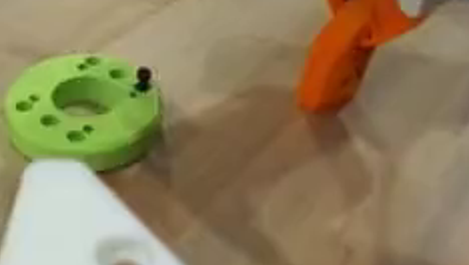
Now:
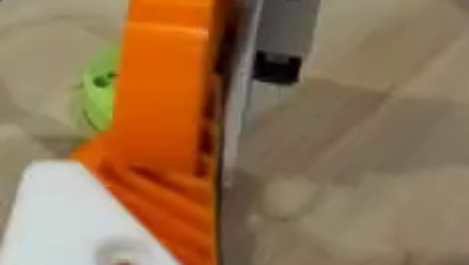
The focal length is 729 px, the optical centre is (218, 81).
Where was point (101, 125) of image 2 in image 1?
[28, 152]
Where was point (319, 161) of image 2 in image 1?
[253, 165]
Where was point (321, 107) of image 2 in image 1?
[253, 111]
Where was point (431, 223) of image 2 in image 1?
[367, 216]
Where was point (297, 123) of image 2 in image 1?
[228, 128]
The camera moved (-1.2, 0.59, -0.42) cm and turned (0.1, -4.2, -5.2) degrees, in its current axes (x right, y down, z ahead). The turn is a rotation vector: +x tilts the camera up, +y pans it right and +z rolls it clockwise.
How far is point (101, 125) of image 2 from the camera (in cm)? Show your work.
Match in image 1: (28, 152)
Lens distortion: small
With the camera's turn undone = (28, 152) rotated by (-0.1, 4.2, 5.2) degrees = (78, 137)
Parallax in x = 78 - 101 = -23 px
Pixels from centre = 78 - 218 = -140 px
Depth = (focal length · move right - pixels from centre · move ahead) / parallax = (729 · (-1.2) - (-140) · (-0.42)) / (-23) = (-874.8 - 58.8) / (-23) = -933.6 / (-23) = 40.6 cm
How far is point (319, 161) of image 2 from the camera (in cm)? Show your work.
Match in image 1: (253, 165)
Lens distortion: small
With the camera's turn undone = (253, 165) rotated by (-0.1, 4.2, 5.2) degrees = (299, 172)
Parallax in x = 299 - 319 = -20 px
Pixels from centre = 299 - 218 = 81 px
Depth = (focal length · move right - pixels from centre · move ahead) / parallax = (729 · (-1.2) - 81 · (-0.42)) / (-20) = (-874.8 - (-34.02)) / (-20) = -840.78 / (-20) = 42.0 cm
